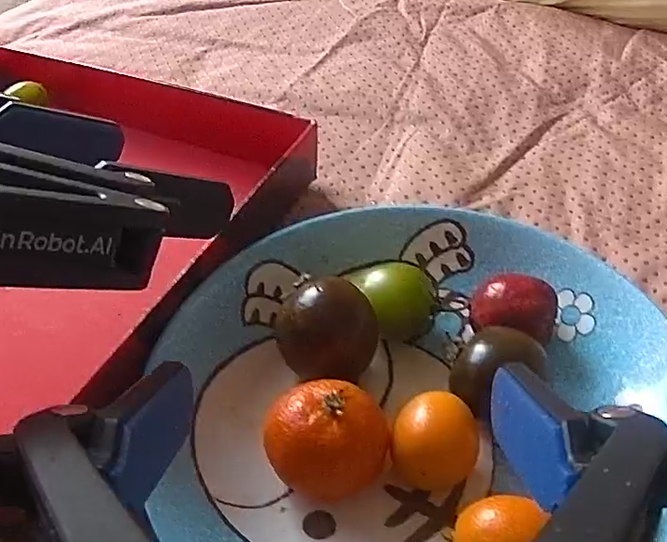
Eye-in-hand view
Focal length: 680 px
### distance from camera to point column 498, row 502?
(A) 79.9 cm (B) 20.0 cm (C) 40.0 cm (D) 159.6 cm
(B) 20.0 cm

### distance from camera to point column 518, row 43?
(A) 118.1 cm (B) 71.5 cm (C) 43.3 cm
(C) 43.3 cm

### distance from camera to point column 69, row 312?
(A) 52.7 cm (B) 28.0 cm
(B) 28.0 cm

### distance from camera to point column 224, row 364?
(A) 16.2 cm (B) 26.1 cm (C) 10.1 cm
(B) 26.1 cm

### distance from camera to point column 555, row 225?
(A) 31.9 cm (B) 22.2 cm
(A) 31.9 cm

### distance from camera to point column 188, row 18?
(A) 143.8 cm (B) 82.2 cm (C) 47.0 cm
(C) 47.0 cm

